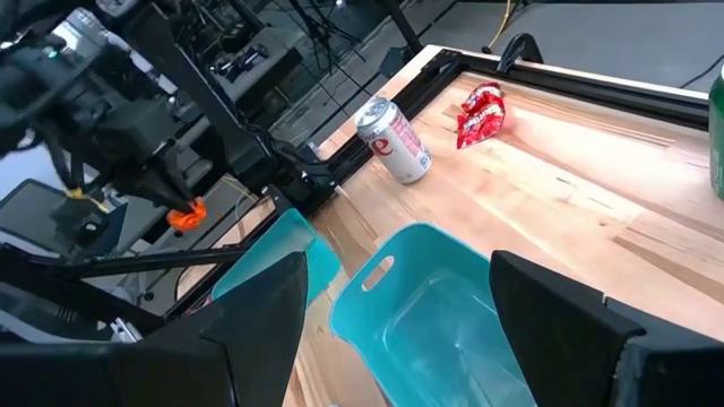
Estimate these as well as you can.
pre-approach end effector alignment for the teal bin at (419,322): 4 cm to the right, then 21 cm down
the teal bin at (419,322) depth along approach from the fingertips: 23 cm
